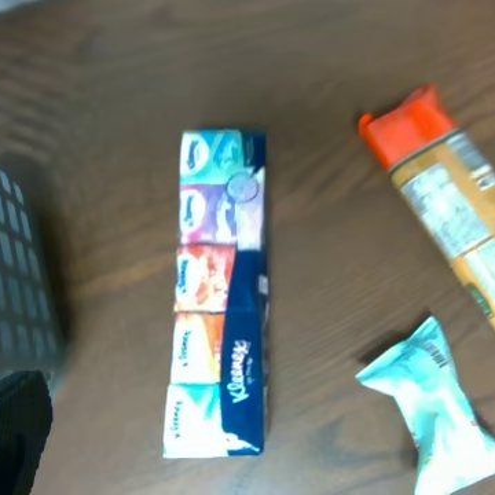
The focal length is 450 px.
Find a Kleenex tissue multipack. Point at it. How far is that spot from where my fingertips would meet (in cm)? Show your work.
Where the fingertips would meet: at (293, 409), depth ~ 9.5 cm
Kleenex tissue multipack: at (219, 288), depth ~ 35.0 cm
Forward = object depth - fingertip depth = 35.0 - 9.5 = 25.5 cm
Right of the fingertips ~ -5.9 cm
Down from the fingertips ~ -0.1 cm
Straight-line distance = sqrt(forward**2 + right**2 + down**2) = sqrt(25.5**2 + (-5.9)**2 + (-0.1)**2) = 26.2 cm
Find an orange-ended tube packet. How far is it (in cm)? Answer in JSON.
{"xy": [484, 235], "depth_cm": 39.1}
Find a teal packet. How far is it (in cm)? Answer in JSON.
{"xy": [436, 411], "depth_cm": 33.9}
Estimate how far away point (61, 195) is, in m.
0.438
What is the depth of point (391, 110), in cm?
46.0
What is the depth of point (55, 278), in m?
0.416
